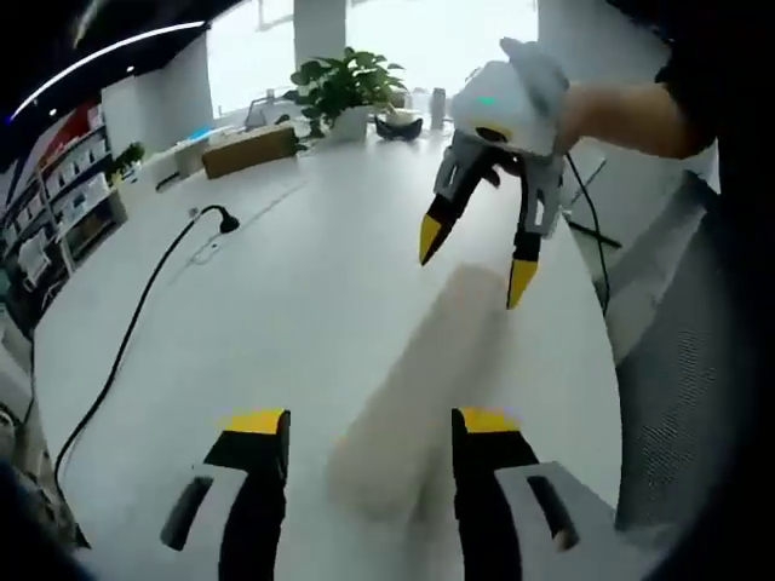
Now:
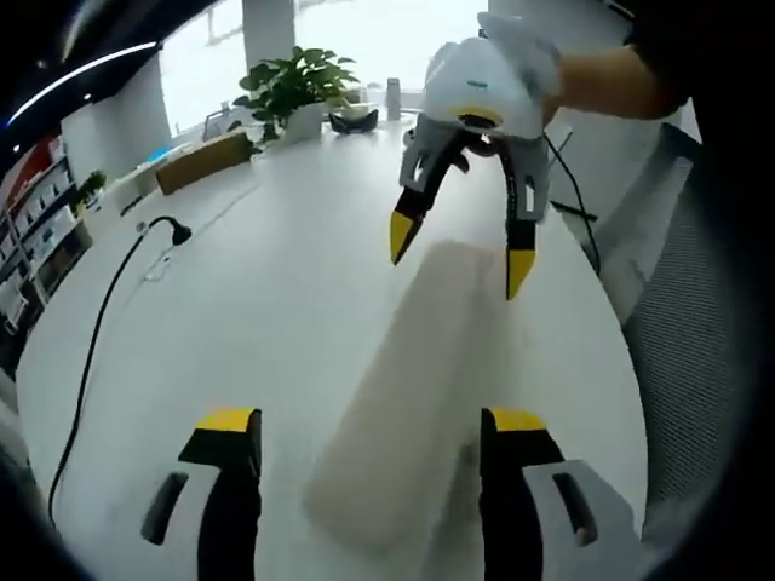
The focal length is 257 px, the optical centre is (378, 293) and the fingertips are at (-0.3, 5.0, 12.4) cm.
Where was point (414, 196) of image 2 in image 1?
[445, 203]
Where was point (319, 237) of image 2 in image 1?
[361, 241]
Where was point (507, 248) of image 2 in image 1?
[513, 259]
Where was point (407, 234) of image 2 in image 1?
[436, 237]
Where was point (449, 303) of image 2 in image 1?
[467, 317]
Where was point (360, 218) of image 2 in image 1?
[397, 225]
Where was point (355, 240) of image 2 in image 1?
[392, 247]
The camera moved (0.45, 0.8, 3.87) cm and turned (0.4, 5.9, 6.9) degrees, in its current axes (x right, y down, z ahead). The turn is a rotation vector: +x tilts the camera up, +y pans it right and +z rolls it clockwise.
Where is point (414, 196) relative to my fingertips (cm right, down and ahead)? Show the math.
Same point in image 1: (445, 203)
Lens distortion: small
With the camera's turn undone = (445, 203) rotated by (-0.4, -5.9, -6.9) degrees = (406, 201)
Disparity in x = 406 - 414 = -8 px, too small to triangulate
Depth ≈ 19.2 cm
Right of the camera ≈ 2.9 cm
Down from the camera ≈ -7.7 cm
Offset = (right, down, depth) - fingertips = (2.9, -7.7, 19.2) - (-0.3, 5.0, 12.4) = (3.2, -12.7, 6.8) cm
Between the fingers? no
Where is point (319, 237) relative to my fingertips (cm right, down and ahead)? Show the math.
Same point in image 1: (361, 241)
Lens distortion: small
With the camera's turn undone = (361, 241) rotated by (-0.4, -5.9, -6.9) degrees = (328, 246)
Disparity in x = 328 - 319 = 9 px, too small to triangulate
Depth ≈ 29.1 cm
Right of the camera ≈ -7.0 cm
Down from the camera ≈ -6.5 cm
Offset = (right, down, depth) - fingertips = (-7.0, -6.5, 29.1) - (-0.3, 5.0, 12.4) = (-6.7, -11.5, 16.7) cm
Between the fingers? no
